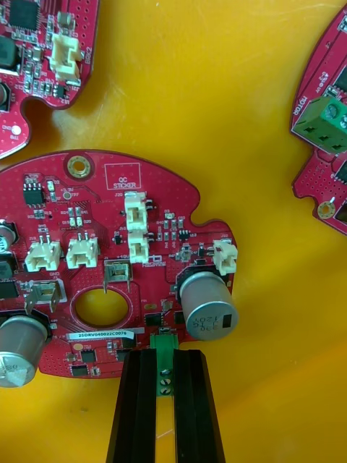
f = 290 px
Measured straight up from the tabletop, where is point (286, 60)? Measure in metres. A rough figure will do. Its height is 0.00 m.
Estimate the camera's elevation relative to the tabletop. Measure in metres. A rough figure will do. The camera is at 0.10 m.
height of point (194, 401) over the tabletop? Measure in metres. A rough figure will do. Its height is 0.04 m.
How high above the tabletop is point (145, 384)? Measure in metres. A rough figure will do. Its height is 0.03 m.
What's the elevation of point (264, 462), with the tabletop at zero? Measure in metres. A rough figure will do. Its height is 0.03 m.
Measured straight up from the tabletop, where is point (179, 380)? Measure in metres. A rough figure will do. Its height is 0.03 m.
